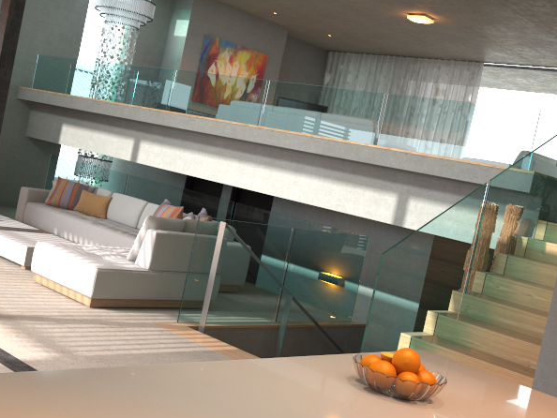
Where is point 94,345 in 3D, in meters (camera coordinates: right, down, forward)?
(-1.35, 1.00, 6.02)

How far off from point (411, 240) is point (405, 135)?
111 inches

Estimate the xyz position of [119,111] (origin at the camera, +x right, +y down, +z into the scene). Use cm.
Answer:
(-220, -136, 1133)

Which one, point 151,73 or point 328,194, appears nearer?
point 328,194

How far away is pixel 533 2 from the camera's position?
11.0m

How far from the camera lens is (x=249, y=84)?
33.1 ft

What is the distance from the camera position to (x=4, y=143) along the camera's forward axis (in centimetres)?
1303

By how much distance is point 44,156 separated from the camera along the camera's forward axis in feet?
44.8

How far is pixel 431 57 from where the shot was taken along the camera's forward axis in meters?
16.9

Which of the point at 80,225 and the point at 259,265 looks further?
the point at 80,225

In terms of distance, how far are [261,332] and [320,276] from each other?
108cm

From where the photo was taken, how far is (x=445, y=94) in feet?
54.6

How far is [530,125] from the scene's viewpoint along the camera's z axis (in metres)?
7.80

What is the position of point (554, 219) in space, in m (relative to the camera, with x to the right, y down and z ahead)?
(2.52, 0.10, 7.82)

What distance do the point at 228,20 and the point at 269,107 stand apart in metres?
6.18

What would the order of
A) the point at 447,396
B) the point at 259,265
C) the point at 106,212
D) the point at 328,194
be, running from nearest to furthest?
the point at 447,396 → the point at 259,265 → the point at 328,194 → the point at 106,212

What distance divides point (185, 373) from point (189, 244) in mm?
5464

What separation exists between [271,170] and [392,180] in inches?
65.8

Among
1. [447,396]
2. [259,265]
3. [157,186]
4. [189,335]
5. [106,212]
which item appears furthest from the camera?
[157,186]

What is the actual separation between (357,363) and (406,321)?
3484mm

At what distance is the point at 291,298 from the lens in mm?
8218

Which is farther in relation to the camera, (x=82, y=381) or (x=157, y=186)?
(x=157, y=186)

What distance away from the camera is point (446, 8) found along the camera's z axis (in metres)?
12.3
